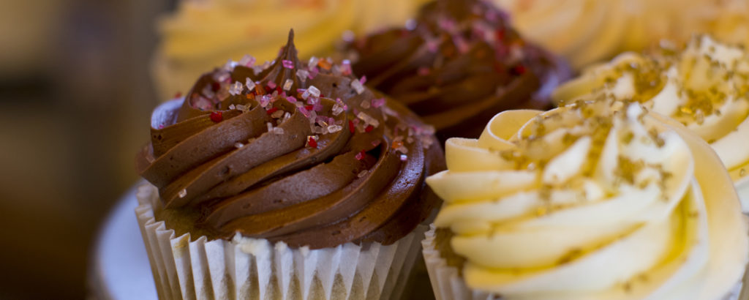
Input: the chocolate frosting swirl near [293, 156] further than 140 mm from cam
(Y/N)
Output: Y
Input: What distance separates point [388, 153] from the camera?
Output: About 229 mm
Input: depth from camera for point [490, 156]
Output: About 204 mm
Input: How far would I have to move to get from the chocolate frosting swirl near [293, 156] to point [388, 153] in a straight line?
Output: About 23 mm
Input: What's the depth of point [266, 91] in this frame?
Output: About 234 mm
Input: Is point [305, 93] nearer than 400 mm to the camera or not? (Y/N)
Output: Y
